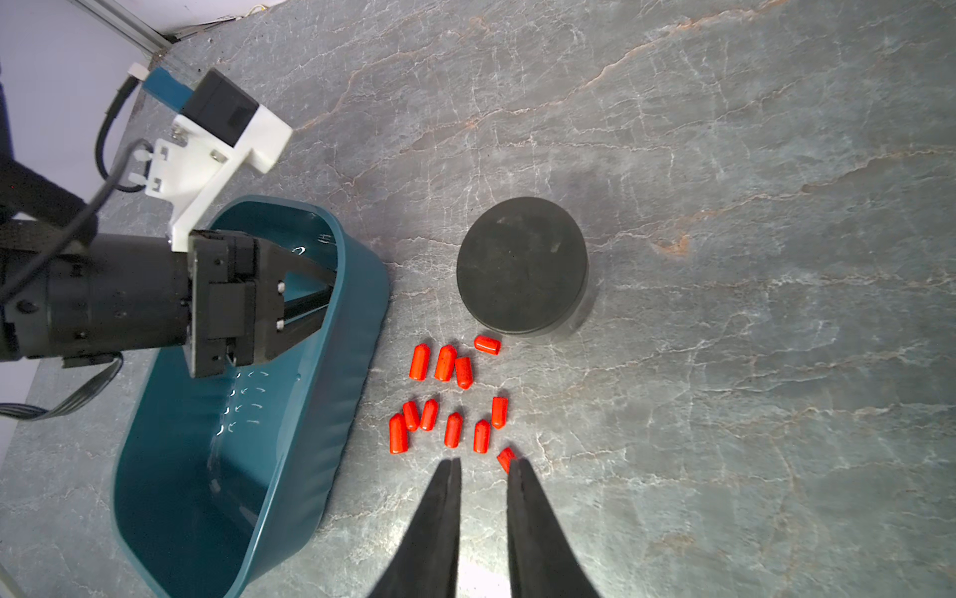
With respect to the gripper tips, the lateral displacement of the black round canister is 19 mm right.
The lateral correction needed for the teal storage box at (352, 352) is to the left.
The camera sees the black round canister at a depth of 170 mm.
The tool-frame vertical offset from the gripper line to the black round canister comes out to 23 mm up.
